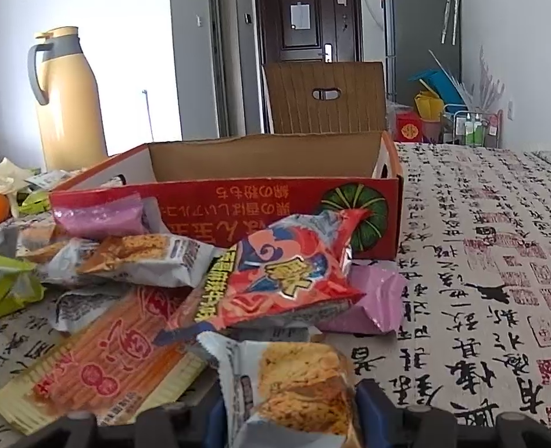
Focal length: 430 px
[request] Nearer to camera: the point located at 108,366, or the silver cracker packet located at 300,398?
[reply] Between the point located at 108,366 and the silver cracker packet located at 300,398, the one closer to the camera is the silver cracker packet.
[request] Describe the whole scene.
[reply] Several wrapped snacks are piled in front of an open red cardboard box on a surface covered with a pale cloth printed with dark writing. A tall yellow jug stands at the back left, and a dark door is visible in the background. Part of a gripper shows at the bottom edge, around a clear packet with golden-brown food inside.
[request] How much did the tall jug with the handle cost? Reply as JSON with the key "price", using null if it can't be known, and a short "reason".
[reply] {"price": null, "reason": "The photo doesn't show what the jug cost."}
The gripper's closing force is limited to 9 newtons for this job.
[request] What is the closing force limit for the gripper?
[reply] The gripper's closing force is limited to 9 newtons.
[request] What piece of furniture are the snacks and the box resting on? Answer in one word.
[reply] Table
